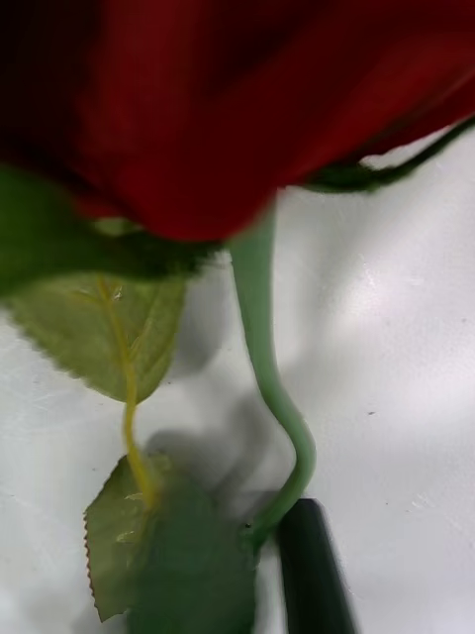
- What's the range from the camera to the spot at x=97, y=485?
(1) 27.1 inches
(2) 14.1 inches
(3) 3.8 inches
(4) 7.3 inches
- (3)
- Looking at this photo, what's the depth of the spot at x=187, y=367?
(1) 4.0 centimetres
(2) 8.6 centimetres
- (2)
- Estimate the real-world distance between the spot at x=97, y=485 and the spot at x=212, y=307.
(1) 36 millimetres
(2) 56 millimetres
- (2)
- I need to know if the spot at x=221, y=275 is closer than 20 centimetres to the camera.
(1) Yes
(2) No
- (1)
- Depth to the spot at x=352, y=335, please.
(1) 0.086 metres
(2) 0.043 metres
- (1)
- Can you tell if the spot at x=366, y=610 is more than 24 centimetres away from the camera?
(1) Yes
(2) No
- (2)
